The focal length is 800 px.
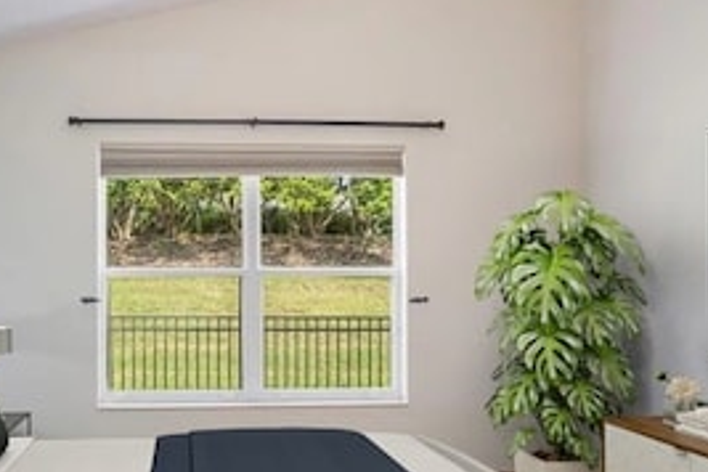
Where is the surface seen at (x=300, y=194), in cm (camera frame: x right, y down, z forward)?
(-32, -23, 459)

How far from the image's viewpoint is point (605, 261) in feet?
13.3

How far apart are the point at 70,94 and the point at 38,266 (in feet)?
3.13

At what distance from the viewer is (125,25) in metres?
4.30

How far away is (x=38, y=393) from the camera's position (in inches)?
162

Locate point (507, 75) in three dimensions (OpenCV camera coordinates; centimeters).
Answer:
(82, -88, 474)

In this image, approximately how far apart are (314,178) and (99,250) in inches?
50.1

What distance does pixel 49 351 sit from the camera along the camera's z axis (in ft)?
13.5

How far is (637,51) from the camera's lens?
433 centimetres

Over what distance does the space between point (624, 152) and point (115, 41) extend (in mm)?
2731

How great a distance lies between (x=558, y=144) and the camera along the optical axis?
4777 millimetres

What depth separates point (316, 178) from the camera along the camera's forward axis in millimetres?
4592

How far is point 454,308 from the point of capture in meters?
4.60

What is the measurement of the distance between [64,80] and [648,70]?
9.70 ft

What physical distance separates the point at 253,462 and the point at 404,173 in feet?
7.88

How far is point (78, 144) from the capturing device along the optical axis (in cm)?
420

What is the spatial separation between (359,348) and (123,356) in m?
1.35

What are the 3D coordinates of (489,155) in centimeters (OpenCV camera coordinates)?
(72, -44, 469)
